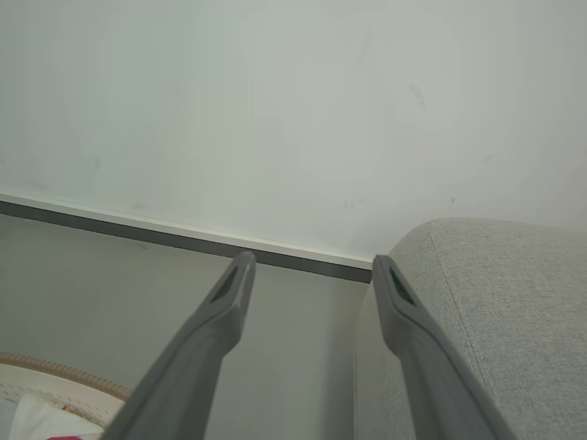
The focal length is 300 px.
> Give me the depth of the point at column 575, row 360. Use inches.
Measured from the camera, the point at column 575, row 360 is 6.6 inches away.
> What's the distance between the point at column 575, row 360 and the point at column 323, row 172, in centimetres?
A straight line from the point at column 575, row 360 to the point at column 323, row 172 would be 49.3 centimetres long.
